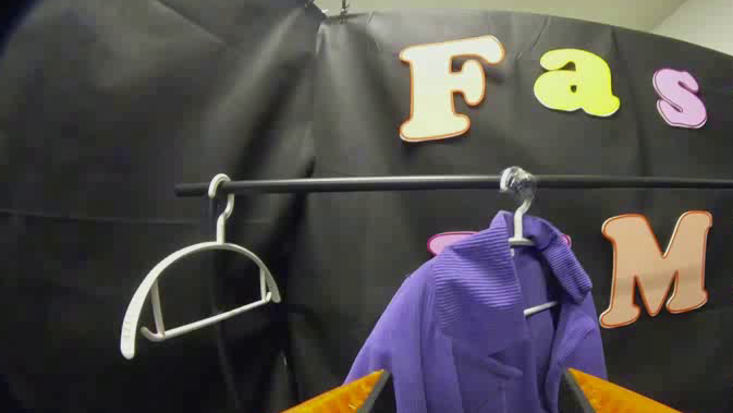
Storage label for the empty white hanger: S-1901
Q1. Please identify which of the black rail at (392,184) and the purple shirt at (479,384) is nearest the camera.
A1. the purple shirt

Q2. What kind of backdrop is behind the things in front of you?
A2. The backdrop is a black sheet of material with colourful cut-out letters on it.

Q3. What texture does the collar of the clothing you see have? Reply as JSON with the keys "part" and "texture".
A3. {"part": "collar", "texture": "ribbed"}

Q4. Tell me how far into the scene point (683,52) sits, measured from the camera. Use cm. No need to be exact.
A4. 59 cm

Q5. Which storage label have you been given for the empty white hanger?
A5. The empty white hanger's storage label is S-1901.

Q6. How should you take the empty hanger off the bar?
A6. Grip it firmly near its neck and lift the hook up and clear of the bar before pulling it away.

